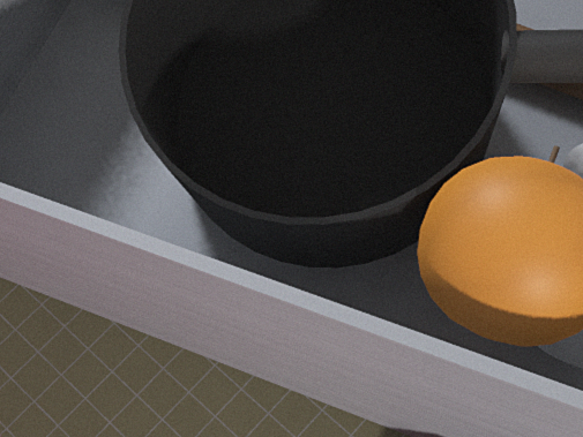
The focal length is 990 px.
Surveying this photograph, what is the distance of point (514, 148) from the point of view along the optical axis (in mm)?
514

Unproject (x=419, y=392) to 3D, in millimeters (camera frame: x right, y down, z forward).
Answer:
(51, 69, 390)

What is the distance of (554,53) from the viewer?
15.96 inches

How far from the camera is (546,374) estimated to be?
458mm

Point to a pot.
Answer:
(335,89)

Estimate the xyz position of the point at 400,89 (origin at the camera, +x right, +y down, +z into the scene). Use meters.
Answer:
(0.056, -0.066, 0.508)

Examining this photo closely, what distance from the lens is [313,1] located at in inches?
20.71

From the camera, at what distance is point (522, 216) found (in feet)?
1.181

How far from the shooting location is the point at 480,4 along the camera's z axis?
46.3 centimetres

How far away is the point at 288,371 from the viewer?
44.2 centimetres

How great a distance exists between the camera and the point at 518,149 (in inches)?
20.20

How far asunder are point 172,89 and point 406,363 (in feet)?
0.701

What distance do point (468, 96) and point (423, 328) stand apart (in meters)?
0.121

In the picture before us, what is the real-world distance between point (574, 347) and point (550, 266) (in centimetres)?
8.8
